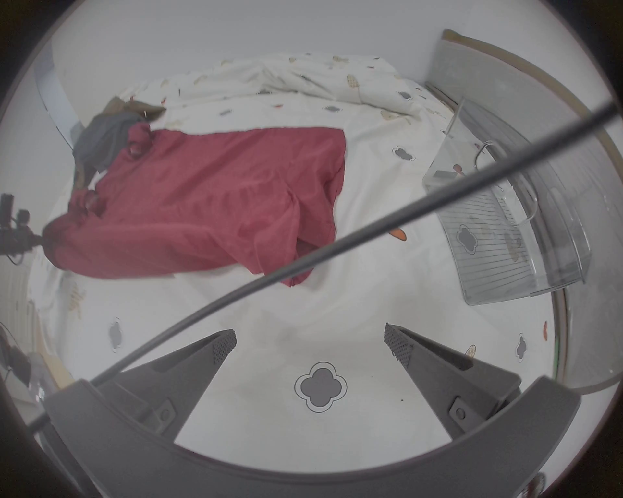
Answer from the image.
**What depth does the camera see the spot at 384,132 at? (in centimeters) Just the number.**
29.3

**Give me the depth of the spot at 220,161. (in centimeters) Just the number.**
23.9

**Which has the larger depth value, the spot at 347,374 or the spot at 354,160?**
spot at 354,160

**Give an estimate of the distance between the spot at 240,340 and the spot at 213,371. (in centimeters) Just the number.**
8.5

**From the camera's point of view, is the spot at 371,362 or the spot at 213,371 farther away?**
spot at 371,362

